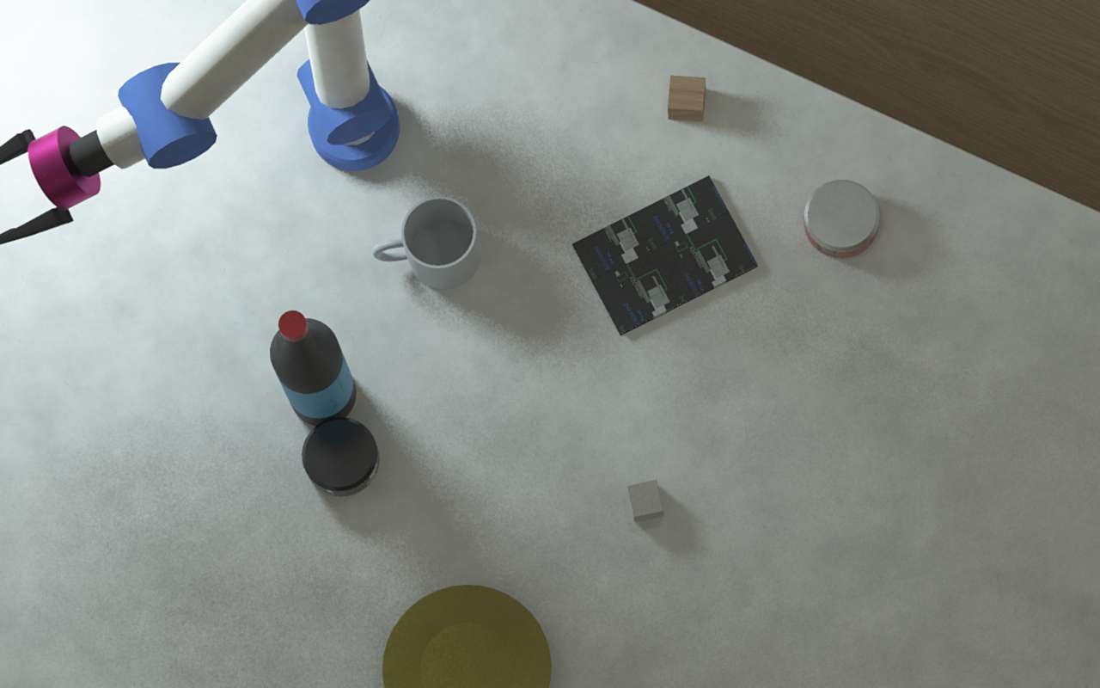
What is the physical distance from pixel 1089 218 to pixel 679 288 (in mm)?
471

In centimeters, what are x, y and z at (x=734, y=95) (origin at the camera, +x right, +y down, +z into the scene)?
(21.1, -28.4, 450.1)

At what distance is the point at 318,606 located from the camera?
437.2 cm

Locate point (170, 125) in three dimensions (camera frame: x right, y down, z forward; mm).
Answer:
(-398, -230, 4121)

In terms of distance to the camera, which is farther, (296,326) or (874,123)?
(874,123)

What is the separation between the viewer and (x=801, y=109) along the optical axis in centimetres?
449.2

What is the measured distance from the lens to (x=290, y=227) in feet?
14.72

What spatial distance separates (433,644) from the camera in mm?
4350

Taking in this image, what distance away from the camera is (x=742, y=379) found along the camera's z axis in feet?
14.48

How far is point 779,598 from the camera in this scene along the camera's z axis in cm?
434.7

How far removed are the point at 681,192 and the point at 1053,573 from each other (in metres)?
0.60

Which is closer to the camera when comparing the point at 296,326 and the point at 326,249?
the point at 296,326

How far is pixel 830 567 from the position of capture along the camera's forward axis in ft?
14.28

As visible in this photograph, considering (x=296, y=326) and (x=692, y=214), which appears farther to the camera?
(x=692, y=214)

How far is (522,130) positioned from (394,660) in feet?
2.08

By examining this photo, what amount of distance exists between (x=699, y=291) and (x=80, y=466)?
72.6cm

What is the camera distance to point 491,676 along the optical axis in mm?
4337

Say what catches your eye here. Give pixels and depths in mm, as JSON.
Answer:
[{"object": "block", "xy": [687, 98], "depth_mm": 4461}]
